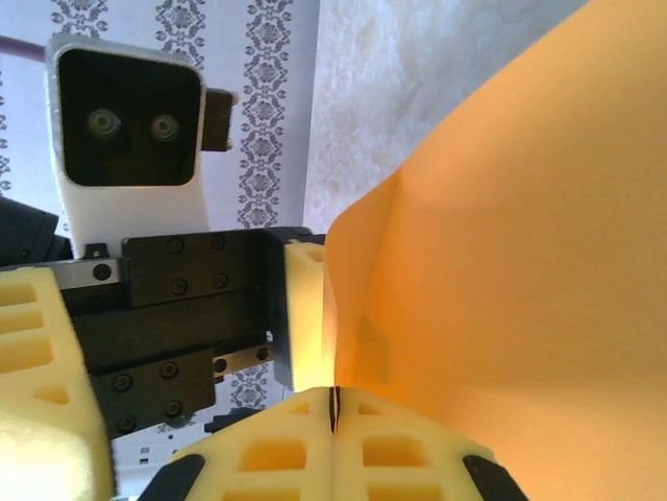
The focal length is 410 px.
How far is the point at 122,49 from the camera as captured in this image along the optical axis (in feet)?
0.403

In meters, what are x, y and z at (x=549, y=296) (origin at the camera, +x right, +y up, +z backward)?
(0.085, -0.016, -0.160)

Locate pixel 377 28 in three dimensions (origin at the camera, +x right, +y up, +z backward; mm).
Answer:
(44, 225, -405)

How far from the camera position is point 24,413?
0.221 feet

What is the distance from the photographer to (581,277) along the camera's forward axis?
15.3 cm

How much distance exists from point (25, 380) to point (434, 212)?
16.5 centimetres

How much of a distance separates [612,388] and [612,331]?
2.0 centimetres

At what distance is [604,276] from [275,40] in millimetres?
649

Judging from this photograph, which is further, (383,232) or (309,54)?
(309,54)

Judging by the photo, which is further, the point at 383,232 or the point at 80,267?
the point at 383,232

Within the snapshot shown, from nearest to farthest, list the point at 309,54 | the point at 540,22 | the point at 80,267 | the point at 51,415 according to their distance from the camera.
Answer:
the point at 51,415
the point at 80,267
the point at 540,22
the point at 309,54

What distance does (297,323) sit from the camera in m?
0.149

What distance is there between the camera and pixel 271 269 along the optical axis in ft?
0.532

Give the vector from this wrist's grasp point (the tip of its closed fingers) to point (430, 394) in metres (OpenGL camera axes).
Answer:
(0.042, -0.025, -0.084)

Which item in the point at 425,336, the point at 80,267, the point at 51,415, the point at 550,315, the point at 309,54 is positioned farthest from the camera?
the point at 309,54

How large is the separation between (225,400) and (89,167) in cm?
74.4

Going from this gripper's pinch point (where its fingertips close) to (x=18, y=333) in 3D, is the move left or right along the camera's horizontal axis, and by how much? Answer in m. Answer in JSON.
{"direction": "left", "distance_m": 0.066}

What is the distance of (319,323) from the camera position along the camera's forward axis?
14.1cm

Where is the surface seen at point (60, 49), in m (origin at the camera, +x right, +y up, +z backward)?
(-0.075, 0.057, -0.112)

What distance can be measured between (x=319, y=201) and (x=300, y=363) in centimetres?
46.0

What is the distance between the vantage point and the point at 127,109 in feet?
0.417

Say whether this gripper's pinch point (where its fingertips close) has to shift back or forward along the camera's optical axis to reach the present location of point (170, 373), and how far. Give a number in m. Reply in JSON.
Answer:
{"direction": "forward", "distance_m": 0.056}

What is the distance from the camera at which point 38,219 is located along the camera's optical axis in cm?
18.6

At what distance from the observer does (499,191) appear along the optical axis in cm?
17.9

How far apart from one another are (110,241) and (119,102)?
47 mm

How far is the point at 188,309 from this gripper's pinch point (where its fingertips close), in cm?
8.3

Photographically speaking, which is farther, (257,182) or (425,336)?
(257,182)
